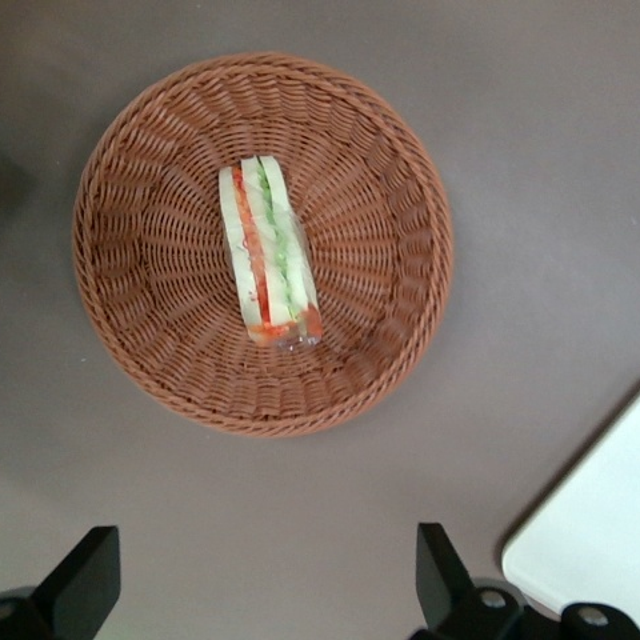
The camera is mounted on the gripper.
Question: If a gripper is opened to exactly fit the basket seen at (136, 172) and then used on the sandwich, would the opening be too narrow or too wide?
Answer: Too wide

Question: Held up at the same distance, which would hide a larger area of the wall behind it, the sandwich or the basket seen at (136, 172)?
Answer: The basket

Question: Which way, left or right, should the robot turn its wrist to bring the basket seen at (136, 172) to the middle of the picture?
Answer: Left

